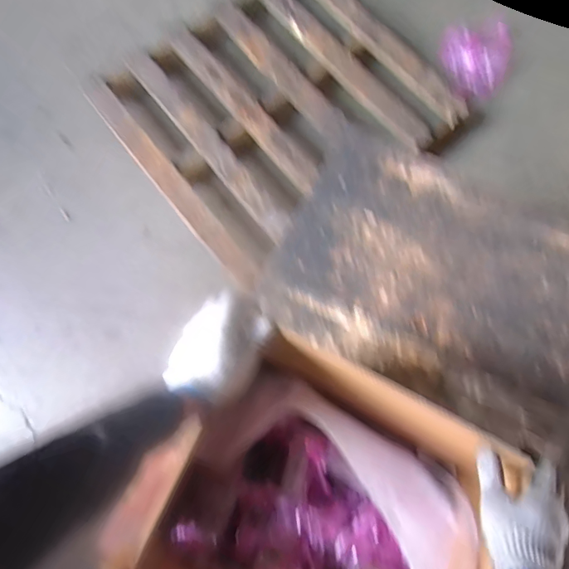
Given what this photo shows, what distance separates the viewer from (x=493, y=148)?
5.250 ft

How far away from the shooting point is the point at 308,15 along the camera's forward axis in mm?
1585

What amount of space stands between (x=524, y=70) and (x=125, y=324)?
154.2cm

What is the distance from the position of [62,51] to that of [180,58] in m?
0.404

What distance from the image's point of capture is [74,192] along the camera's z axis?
4.953ft

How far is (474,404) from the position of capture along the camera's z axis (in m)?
0.822

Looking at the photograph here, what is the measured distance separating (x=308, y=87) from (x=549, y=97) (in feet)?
2.556

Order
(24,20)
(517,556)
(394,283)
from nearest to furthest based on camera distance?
1. (517,556)
2. (394,283)
3. (24,20)

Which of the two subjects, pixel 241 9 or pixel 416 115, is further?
pixel 241 9

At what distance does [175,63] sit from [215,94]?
7.14 inches

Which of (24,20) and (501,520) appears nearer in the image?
(501,520)

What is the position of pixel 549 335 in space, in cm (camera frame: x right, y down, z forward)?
(48.3, 9.3, 85.3)

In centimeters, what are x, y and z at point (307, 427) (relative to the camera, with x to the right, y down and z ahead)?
(3.2, 20.3, 66.2)

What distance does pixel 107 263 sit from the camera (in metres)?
1.458

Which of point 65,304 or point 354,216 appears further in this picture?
point 65,304

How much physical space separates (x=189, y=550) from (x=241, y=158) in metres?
1.162

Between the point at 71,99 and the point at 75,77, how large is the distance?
0.262 feet

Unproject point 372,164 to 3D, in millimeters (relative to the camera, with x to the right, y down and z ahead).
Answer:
(179, -244, 959)

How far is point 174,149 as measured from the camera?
146.4 centimetres

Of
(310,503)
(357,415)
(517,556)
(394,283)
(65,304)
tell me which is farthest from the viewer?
(65,304)

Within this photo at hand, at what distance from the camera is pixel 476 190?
0.933 metres

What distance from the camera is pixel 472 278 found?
2.926 ft

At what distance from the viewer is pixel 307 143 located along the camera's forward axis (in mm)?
1522
